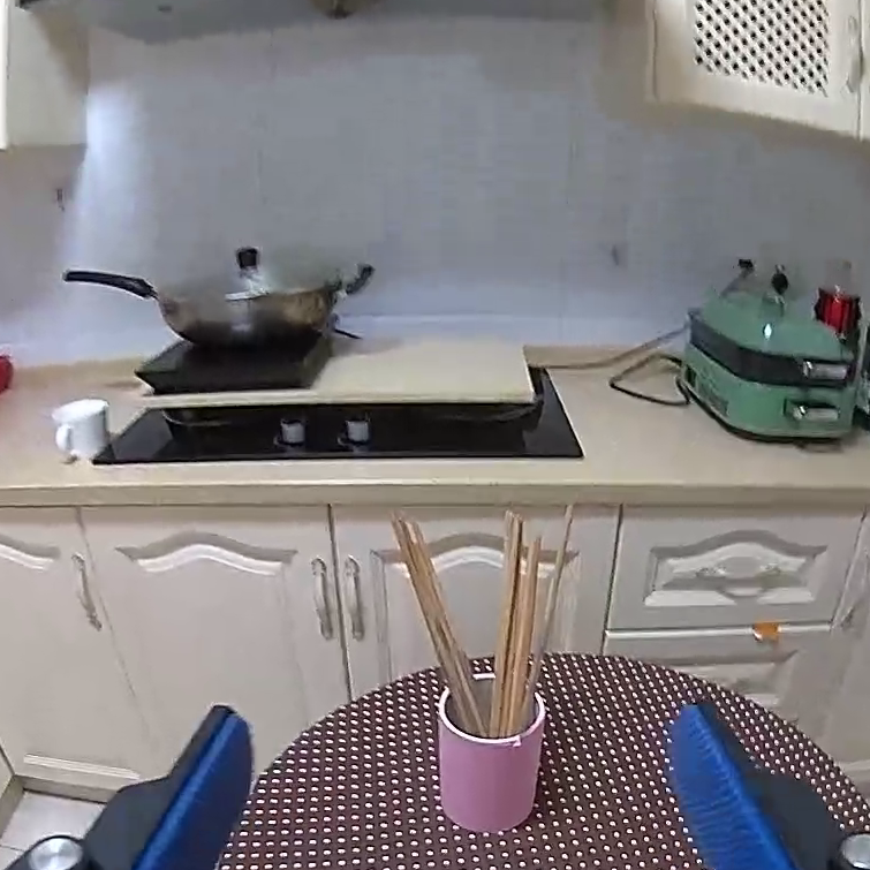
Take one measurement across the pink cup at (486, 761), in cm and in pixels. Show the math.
True span ≈ 7.5 cm
Endpoints: (439, 760), (540, 764)
Apparent span = √((540 - 439)² + (764 - 760)²) = 101 px
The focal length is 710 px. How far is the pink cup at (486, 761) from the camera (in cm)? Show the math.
Distance from the camera = focal length · true span / apparent span = 710 · 7.5 / 101 = 52.7 cm
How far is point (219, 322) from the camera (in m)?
1.01
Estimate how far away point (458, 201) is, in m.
1.25
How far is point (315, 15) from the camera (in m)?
1.06
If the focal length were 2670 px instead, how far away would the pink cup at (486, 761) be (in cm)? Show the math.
Distance from the camera = focal length · true span / apparent span = 2670 · 7.5 / 101 = 198.3 cm
